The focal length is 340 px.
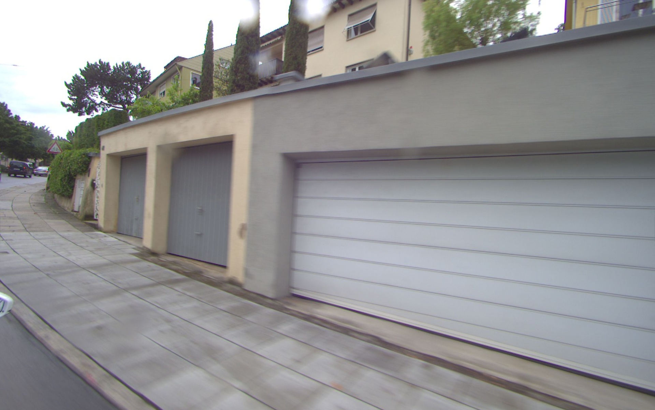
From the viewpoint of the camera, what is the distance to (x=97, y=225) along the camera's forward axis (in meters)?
9.17

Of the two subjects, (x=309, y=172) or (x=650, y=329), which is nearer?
(x=650, y=329)

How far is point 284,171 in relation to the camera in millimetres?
4890

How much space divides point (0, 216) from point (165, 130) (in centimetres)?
705

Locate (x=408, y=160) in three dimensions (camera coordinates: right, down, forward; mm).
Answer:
(1001, -653, 4259)

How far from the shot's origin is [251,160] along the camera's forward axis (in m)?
5.16

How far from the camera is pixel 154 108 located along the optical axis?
22.8 metres

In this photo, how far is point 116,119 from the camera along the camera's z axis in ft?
36.0

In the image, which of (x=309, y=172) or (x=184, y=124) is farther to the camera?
(x=184, y=124)

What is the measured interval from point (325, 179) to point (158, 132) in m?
4.20

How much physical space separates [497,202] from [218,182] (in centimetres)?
466

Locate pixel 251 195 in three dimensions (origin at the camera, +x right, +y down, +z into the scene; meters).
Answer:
(-1.18, -0.28, 5.14)

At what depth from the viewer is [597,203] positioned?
3278mm

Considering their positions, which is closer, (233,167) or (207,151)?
(233,167)

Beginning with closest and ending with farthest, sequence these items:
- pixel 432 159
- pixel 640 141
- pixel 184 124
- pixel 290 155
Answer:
pixel 640 141 → pixel 432 159 → pixel 290 155 → pixel 184 124

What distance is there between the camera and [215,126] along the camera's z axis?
18.8 ft

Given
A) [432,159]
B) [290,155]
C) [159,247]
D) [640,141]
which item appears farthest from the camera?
[159,247]

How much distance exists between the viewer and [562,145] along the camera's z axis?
10.5ft

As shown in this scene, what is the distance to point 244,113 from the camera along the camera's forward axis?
210 inches

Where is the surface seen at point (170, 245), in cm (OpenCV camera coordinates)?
(-337, 63, 715)

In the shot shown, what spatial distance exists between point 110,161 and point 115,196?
92 centimetres

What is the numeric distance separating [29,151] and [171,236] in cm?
7869

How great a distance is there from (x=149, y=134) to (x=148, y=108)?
60.3ft
